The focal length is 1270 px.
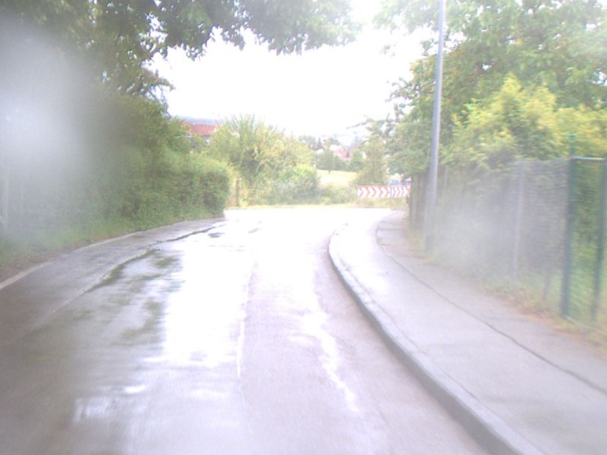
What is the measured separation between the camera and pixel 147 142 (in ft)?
102

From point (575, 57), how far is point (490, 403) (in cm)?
2226

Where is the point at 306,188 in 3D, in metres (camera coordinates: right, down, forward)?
(0.15, -2.10, 72.39)

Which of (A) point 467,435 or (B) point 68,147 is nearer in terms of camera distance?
(A) point 467,435

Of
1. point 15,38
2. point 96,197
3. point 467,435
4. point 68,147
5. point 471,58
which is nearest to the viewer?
point 467,435

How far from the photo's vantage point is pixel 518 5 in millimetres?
26749

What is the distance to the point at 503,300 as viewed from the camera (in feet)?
47.4

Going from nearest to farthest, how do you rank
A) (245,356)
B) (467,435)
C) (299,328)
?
1. (467,435)
2. (245,356)
3. (299,328)

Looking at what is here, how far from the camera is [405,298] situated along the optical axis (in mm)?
14721

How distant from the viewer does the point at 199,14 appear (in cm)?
2092

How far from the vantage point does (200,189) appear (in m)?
41.0

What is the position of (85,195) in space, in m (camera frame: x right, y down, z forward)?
(-4.31, -0.59, 24.93)

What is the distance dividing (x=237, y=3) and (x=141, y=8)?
156 centimetres

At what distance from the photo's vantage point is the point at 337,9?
19.6 meters

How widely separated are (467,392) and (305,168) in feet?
216

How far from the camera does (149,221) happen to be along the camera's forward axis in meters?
30.9

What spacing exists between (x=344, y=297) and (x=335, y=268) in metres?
4.31

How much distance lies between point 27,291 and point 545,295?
613 centimetres

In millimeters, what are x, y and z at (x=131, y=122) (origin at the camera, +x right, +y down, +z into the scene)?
(-4138, -2422, 30412)

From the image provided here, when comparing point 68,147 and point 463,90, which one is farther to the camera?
point 463,90

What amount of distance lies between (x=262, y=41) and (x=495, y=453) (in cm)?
1161

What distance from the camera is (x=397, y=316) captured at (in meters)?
12.4

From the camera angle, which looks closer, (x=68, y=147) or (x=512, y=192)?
(x=512, y=192)
